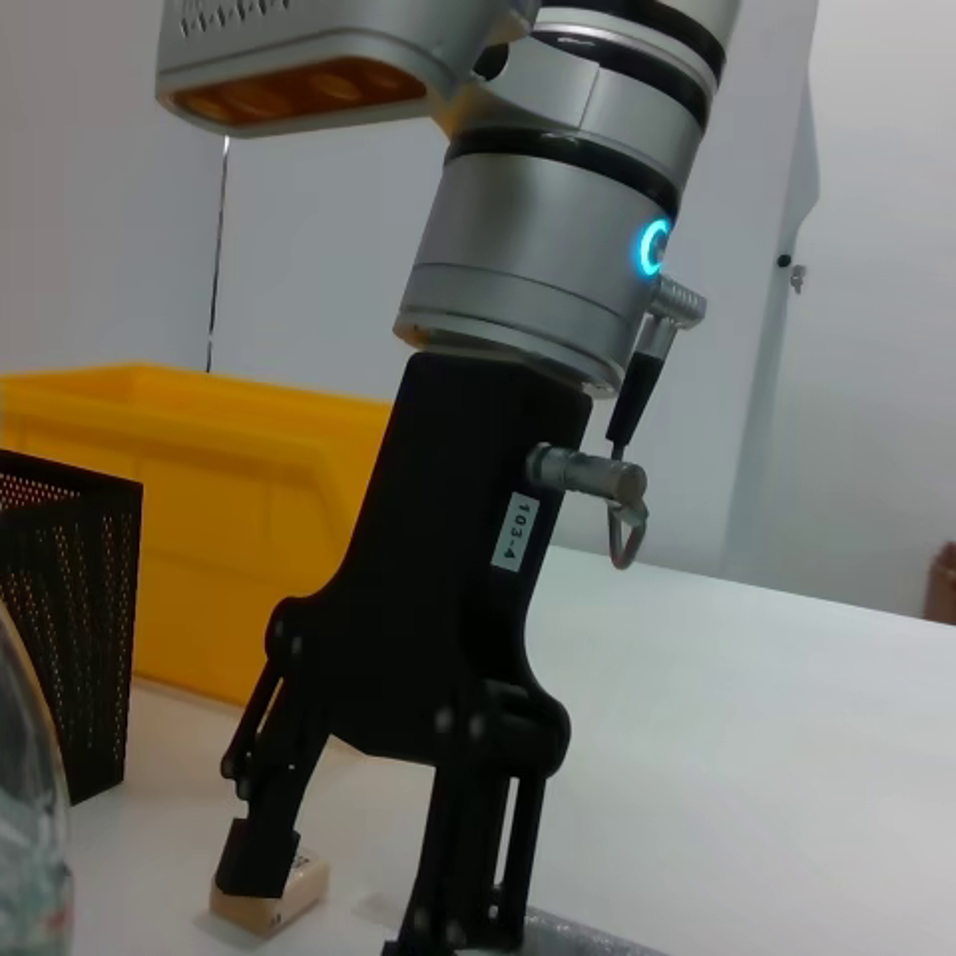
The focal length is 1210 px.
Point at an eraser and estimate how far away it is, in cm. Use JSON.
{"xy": [273, 909], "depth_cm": 34.9}
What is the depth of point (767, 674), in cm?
63.0
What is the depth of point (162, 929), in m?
0.351
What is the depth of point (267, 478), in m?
0.480
